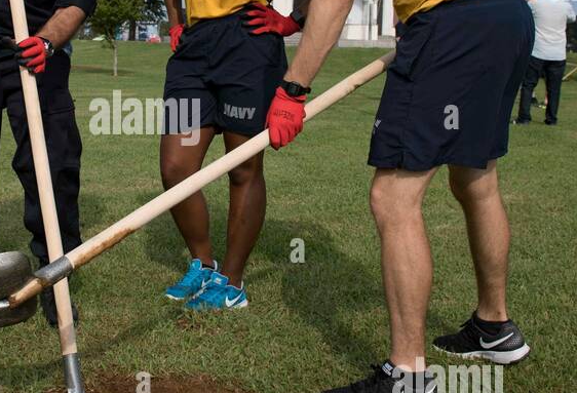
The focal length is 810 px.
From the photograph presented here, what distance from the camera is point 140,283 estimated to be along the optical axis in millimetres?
4870

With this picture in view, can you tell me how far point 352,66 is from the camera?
37580 mm

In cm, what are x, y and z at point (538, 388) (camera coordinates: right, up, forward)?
(105, -82, 376)

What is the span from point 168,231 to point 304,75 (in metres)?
3.08

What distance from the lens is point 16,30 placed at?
11.3ft

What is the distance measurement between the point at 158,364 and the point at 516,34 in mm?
2054

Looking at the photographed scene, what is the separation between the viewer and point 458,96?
3302 millimetres

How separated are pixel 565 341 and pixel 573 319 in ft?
1.33

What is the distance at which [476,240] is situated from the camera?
3896 millimetres

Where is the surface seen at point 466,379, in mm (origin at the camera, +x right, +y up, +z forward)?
(753, -790, 3745)

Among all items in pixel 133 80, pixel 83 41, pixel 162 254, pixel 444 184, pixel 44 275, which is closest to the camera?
pixel 44 275

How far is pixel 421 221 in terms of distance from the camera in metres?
3.32

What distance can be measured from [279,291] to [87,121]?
1032cm

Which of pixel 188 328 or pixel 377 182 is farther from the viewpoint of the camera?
pixel 188 328

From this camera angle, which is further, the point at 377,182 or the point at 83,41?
the point at 83,41

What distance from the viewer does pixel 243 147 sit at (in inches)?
132

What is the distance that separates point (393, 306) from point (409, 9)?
121cm

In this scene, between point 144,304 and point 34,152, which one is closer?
point 34,152

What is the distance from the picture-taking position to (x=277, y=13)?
4608 millimetres

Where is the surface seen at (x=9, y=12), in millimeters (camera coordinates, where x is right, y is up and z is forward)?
(-1396, 928, 3888)

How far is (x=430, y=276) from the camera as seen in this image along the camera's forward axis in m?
3.34

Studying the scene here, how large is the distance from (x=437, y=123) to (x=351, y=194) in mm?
4923

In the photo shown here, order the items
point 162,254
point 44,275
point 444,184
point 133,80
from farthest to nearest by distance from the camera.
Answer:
point 133,80 > point 444,184 > point 162,254 > point 44,275
